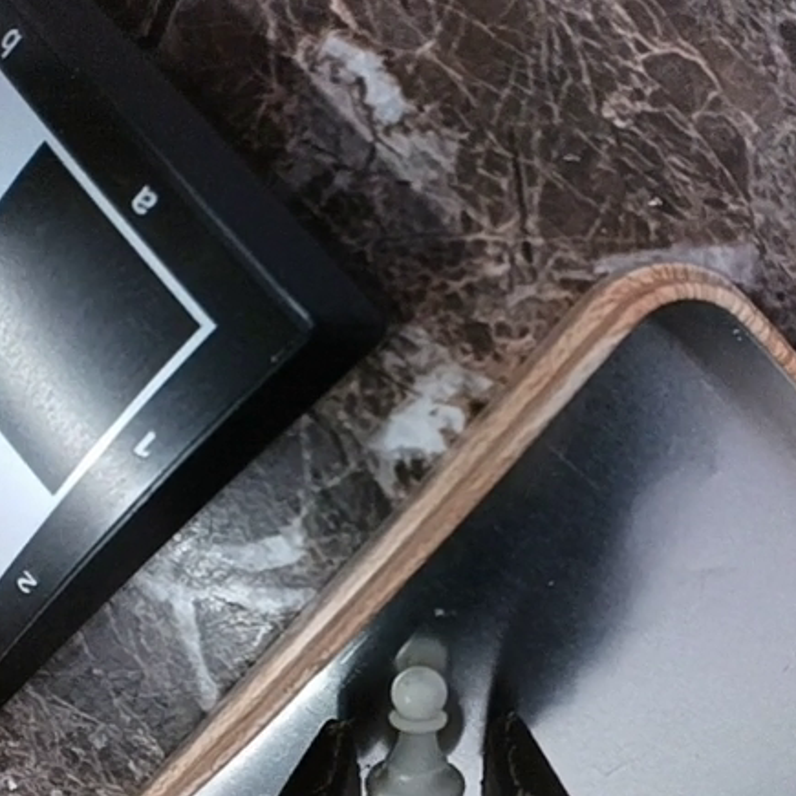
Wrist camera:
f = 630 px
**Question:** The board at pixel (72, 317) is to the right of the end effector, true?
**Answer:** no

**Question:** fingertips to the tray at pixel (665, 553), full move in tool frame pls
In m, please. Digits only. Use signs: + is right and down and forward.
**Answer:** (+0.035, -0.035, +0.006)

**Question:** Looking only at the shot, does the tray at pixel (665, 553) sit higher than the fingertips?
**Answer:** yes

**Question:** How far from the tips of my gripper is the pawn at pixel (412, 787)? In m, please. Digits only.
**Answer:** 0.009

